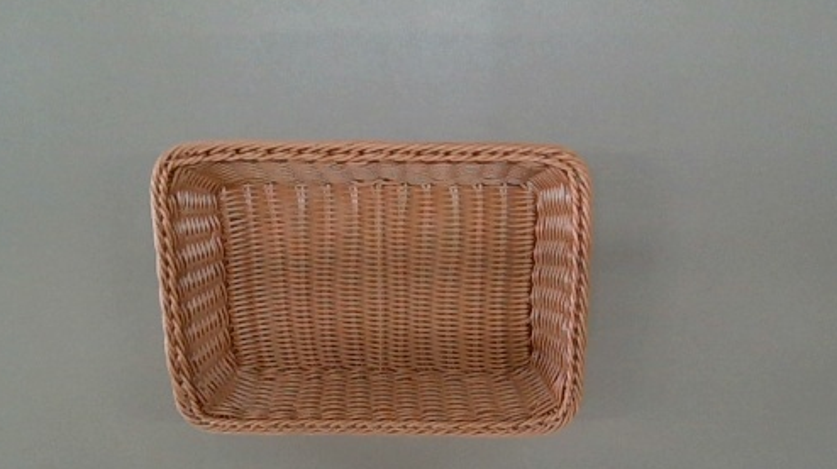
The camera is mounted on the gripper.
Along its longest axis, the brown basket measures 34 centimeters.
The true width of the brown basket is 24 centimeters.
